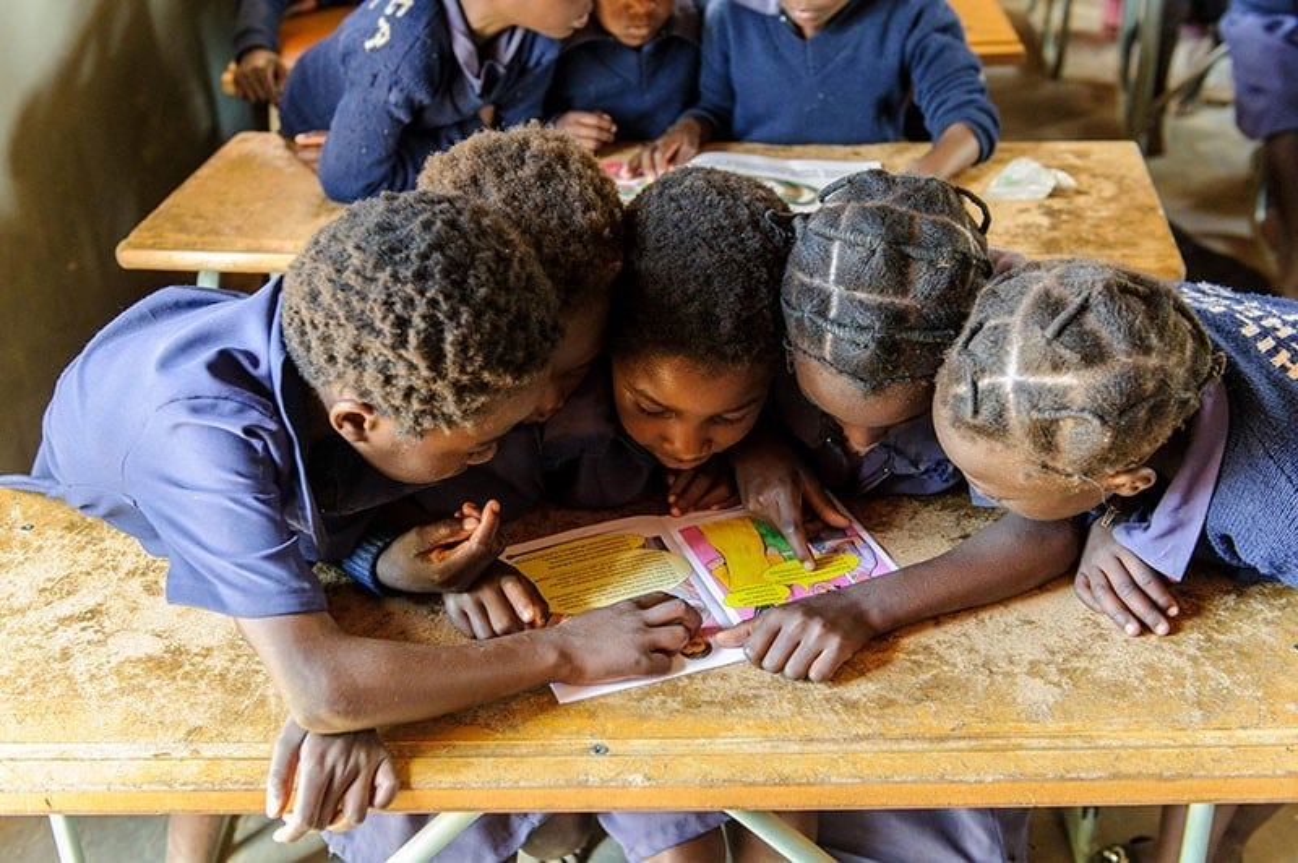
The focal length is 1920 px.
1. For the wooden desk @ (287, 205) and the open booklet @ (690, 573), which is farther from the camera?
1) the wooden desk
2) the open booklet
1
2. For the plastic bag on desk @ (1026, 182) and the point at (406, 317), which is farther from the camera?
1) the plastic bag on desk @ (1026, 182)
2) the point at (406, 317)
1
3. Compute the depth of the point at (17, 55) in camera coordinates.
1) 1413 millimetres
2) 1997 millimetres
2
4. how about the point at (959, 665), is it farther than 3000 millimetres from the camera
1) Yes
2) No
2
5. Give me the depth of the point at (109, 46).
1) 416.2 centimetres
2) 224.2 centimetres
2
